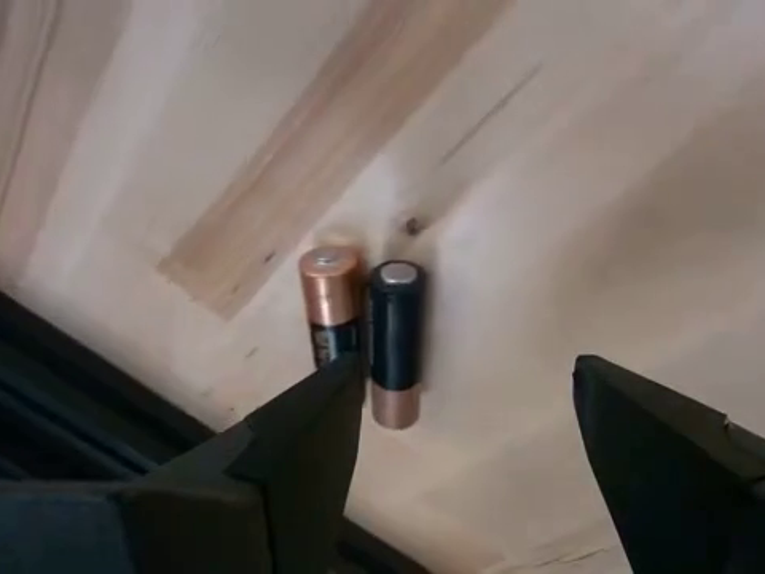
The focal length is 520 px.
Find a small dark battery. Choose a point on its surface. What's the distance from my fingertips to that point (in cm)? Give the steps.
Where the fingertips would meet: pixel (476, 381), depth ≈ 11.0 cm
Small dark battery: pixel (399, 276), depth ≈ 12.2 cm
Forward = object depth - fingertip depth = 12.2 - 11.0 = 1.2 cm
Right of the fingertips ≈ -1.7 cm
Down from the fingertips ≈ -2.3 cm
Total distance = √(forward² + right² + down²) = √(1.2² + (-1.7)² + (-2.3)²) = 3.1 cm
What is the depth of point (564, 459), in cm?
15.7
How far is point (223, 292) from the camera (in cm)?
14.3
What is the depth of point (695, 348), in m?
0.126
